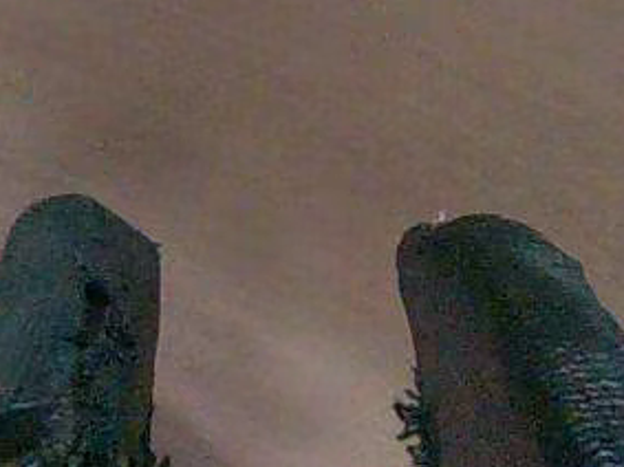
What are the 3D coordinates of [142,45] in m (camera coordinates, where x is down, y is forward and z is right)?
(-0.064, 0.298, -0.058)

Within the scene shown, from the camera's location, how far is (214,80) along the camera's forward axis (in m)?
0.288

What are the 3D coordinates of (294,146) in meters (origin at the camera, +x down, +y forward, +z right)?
(-0.027, 0.275, -0.006)

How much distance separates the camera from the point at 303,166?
271 millimetres

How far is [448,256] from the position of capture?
92mm

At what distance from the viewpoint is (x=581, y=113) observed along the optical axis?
287 mm

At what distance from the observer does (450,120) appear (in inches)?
11.07

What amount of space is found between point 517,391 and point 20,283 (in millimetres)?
41

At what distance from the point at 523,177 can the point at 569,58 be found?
56 mm

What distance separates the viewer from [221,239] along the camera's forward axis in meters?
0.263

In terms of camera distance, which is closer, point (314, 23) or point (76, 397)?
point (76, 397)

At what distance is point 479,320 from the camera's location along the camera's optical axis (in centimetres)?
8.1

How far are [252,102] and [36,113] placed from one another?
0.075m

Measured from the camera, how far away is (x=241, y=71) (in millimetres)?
290

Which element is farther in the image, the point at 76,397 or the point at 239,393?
the point at 239,393

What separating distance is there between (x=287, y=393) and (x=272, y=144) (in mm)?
76

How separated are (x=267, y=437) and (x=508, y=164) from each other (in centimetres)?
10.6

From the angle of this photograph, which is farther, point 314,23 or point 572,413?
point 314,23

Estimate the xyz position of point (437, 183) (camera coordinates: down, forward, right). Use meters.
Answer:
(-0.015, 0.268, 0.036)

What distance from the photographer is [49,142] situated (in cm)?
28.9
